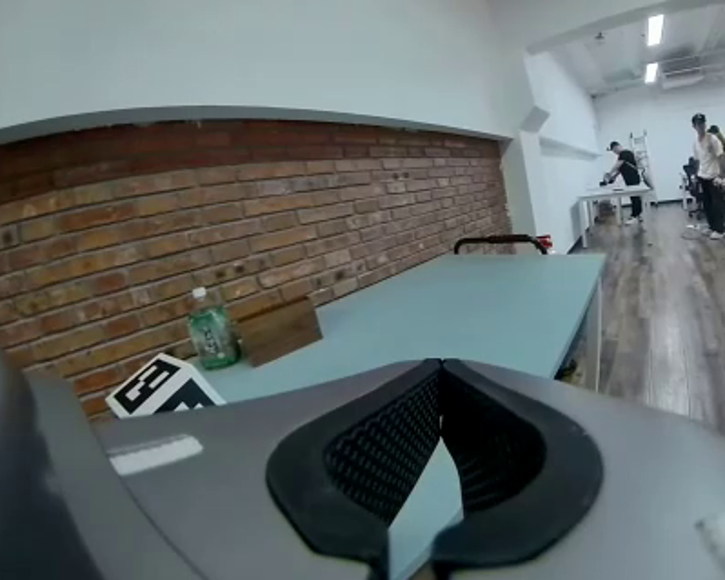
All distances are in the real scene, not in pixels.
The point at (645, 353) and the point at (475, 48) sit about 218 centimetres from each other.
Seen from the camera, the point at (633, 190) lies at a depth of 247 centimetres.
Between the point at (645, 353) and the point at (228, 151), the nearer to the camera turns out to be the point at (228, 151).
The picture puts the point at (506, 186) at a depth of 175 centimetres.
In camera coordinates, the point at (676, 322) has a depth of 105 centimetres.
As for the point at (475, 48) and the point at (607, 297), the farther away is the point at (607, 297).
